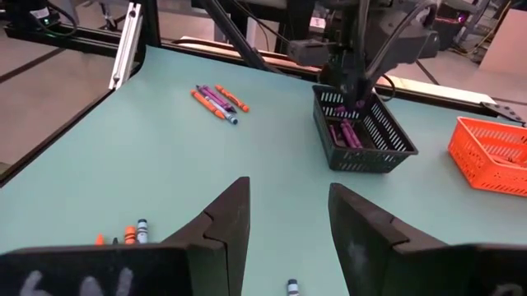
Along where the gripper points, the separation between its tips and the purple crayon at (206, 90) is 37 cm.
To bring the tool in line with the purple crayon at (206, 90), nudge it left.
